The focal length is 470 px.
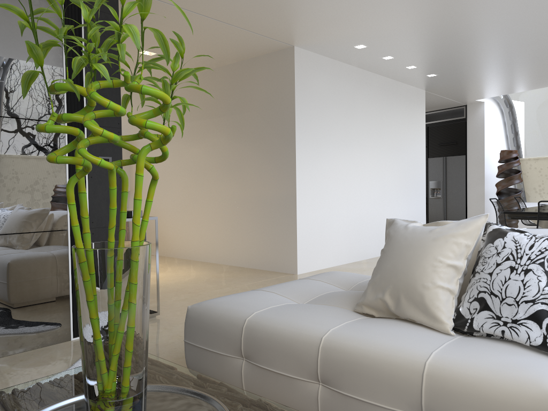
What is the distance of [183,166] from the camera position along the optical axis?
759 cm

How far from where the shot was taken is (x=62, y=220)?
11.2 feet

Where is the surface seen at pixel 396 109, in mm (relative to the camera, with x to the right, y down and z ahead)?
(2061, -1610, 7997)

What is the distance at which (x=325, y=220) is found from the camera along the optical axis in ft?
21.4

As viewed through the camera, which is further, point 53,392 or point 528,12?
point 528,12

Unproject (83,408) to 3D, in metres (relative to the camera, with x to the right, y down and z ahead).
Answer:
(-0.58, 0.62, 1.44)

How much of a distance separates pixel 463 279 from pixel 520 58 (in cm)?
586

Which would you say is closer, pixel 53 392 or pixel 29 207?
pixel 53 392

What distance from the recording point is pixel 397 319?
2.17 m

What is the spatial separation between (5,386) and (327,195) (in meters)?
4.64

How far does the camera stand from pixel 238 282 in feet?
18.5

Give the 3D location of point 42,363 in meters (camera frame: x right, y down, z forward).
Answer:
(-1.48, 1.01, 3.03)

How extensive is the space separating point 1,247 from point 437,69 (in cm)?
641

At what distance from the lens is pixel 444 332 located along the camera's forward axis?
1.94 m

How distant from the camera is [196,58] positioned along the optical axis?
6.46 m

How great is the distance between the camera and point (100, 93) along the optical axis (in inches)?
143

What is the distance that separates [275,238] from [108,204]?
117 inches

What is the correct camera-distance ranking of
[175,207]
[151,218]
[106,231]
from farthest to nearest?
[175,207], [151,218], [106,231]

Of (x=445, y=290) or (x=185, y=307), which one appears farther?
(x=185, y=307)

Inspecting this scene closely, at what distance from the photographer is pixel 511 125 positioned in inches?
419

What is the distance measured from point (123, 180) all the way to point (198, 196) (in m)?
6.03

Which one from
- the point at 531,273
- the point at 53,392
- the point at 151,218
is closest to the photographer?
the point at 53,392

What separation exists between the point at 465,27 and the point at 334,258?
3340 millimetres
